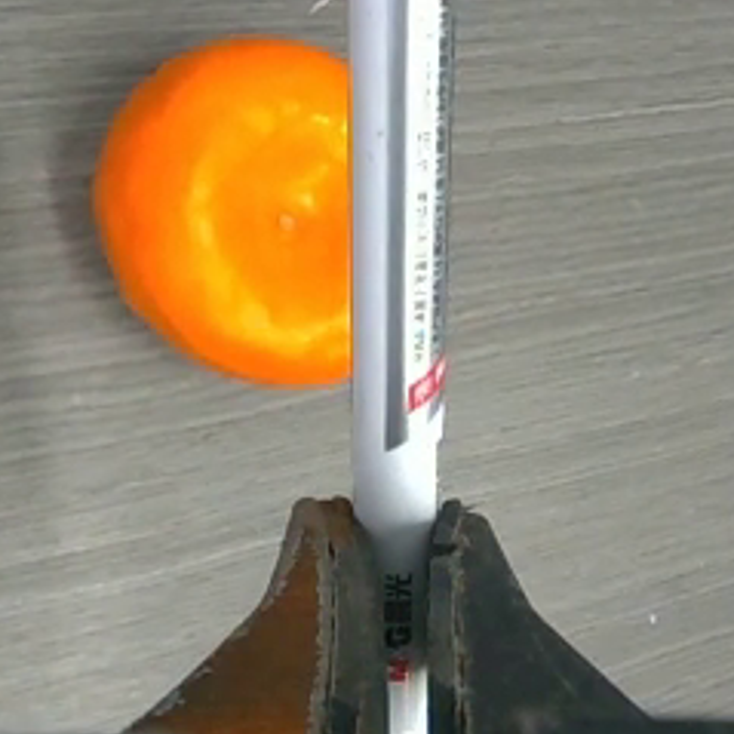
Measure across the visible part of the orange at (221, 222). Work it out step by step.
Real size ≈ 7.3 cm
Opposite edges: (221, 41), (221, 370)
Size in the image = 370 − 41 = 329 px
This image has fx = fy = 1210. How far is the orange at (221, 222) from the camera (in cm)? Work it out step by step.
Distance from the camera = focal length × real size / size in the image = 1210 × 7.3 / 329 = 26.8 cm
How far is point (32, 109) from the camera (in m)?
0.297
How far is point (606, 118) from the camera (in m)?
0.369
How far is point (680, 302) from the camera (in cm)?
38.3
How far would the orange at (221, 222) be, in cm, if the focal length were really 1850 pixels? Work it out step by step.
Distance from the camera = focal length × real size / size in the image = 1850 × 7.3 / 329 = 41.0 cm
